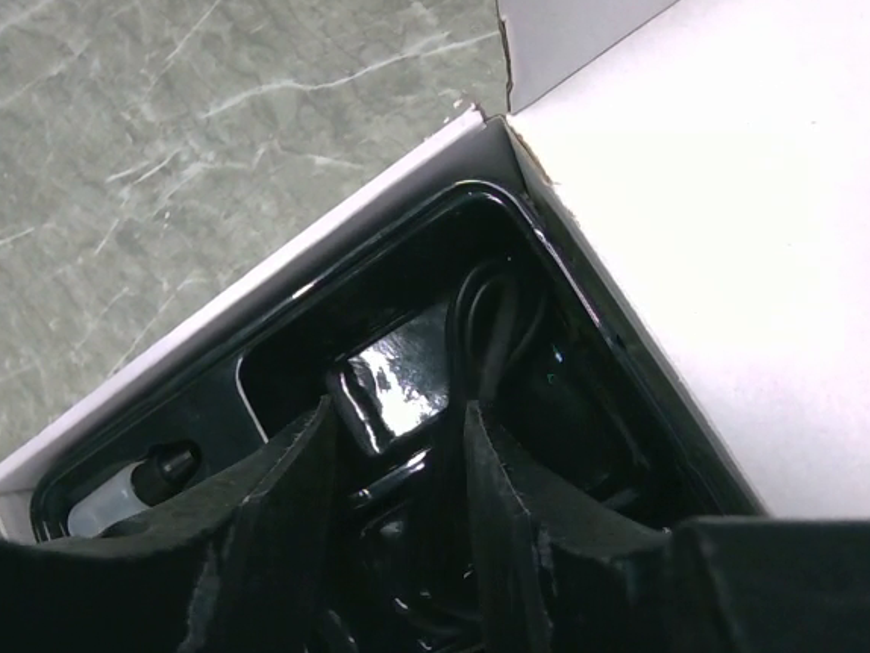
So is the small bottle left of the fingers, or right of them?
Left

What distance along the pointing axis separates the jaws from the small bottle? (Unit: meters)
0.007 metres

